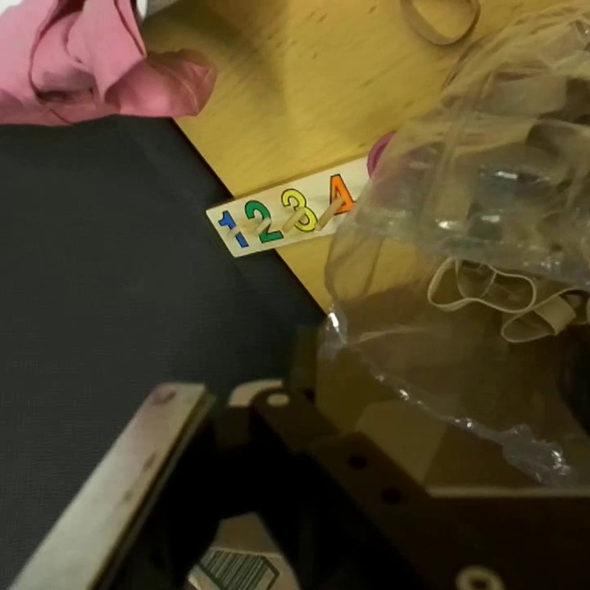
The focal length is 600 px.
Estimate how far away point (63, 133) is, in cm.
48.2
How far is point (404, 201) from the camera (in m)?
0.172
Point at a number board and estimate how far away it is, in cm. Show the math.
Position in the image: (288, 208)
Endpoints: (284, 183), (303, 241)
Span in the image = sqrt((303 - 284)^2 + (241 - 183)^2) = 61 px
Actual span ≈ 5.3 cm
Distance = focal length * actual span / span in the image = 600 * 5.3 / 61 = 52.1 cm
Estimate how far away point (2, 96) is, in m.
0.353
